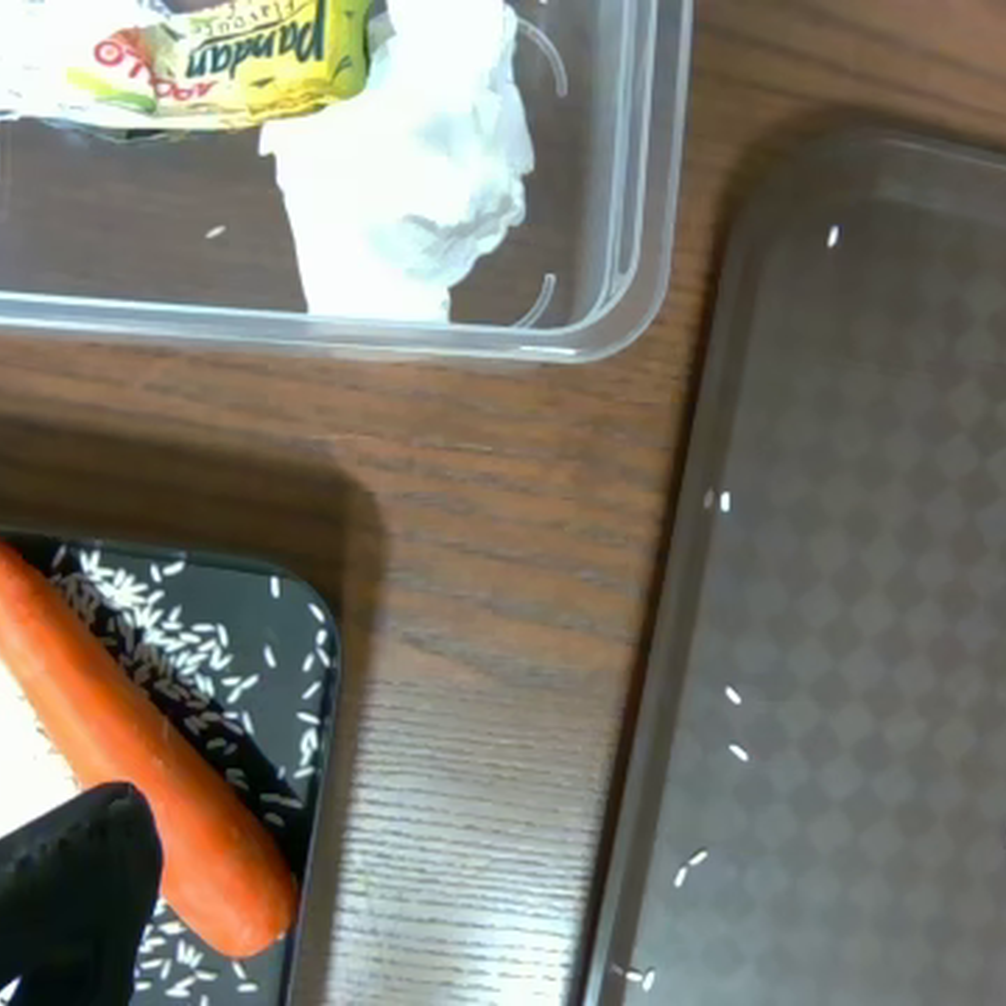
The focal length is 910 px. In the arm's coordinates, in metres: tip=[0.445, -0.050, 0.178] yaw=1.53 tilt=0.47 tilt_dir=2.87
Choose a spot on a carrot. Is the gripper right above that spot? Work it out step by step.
Carrot: at (224, 884)
Spot straight below the gripper: (513, 613)
Error right in the image ≈ -0.078 m
Error up in the image ≈ -0.071 m
Image right, in the arm's axes = (cos(yaw), sin(yaw)) = (cos(1.53), sin(1.53)) = (0.041, 0.999)
Image up, in the arm's axes = (-sin(yaw), cos(yaw)) = (-0.999, 0.041)
Move = error right * image right + error up * image up = -0.078 * (0.041, 0.999) + (-0.071) * (-0.999, 0.041) = (0.068, -0.081) m
Goal = tip + move = (0.445, -0.050) + (0.068, -0.081) = (0.513, -0.131) m
Length of the move = sqrt(0.068^2 + (-0.081)^2) = 0.106 m
Lined up (within 0.02 m)? 0.106 >= 0.02, so no
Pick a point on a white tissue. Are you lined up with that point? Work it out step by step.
White tissue: at (403, 166)
Spot straight below the gripper: (513, 613)
Error right in the image ≈ -0.033 m
Error up in the image ≈ 0.125 m
Image right, in the arm's axes = (cos(yaw), sin(yaw)) = (cos(1.53), sin(1.53)) = (0.041, 0.999)
Image up, in the arm's axes = (-sin(yaw), cos(yaw)) = (-0.999, 0.041)
Move = error right * image right + error up * image up = -0.033 * (0.041, 0.999) + 0.125 * (-0.999, 0.041) = (-0.126, -0.028) m
Goal = tip + move = (0.445, -0.050) + (-0.126, -0.028) = (0.319, -0.078) m
Length of the move = sqrt((-0.126)^2 + (-0.028)^2) = 0.129 m
Lined up (within 0.02 m)? 0.129 >= 0.02, so no
